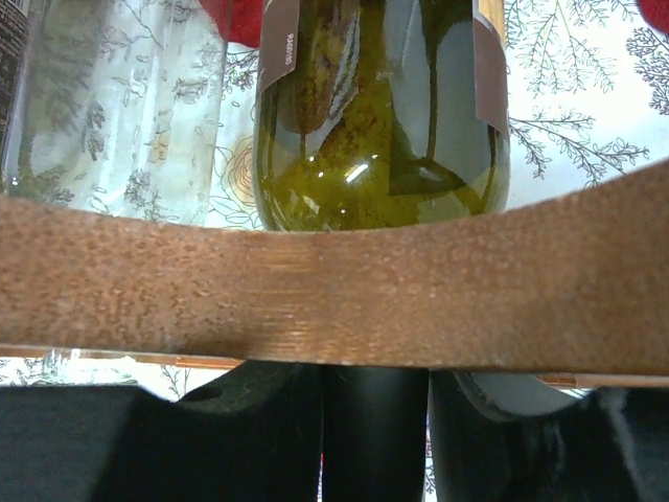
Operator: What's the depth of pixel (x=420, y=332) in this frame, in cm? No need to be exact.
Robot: 5 centimetres.
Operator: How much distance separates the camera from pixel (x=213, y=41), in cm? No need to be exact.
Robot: 23 centimetres.
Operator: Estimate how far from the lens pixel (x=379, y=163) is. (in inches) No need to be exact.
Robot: 4 inches.
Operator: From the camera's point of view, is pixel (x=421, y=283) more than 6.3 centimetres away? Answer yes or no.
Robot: No.
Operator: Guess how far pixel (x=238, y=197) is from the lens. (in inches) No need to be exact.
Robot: 8 inches.
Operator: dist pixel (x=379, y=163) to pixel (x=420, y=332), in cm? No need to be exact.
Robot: 6 centimetres.
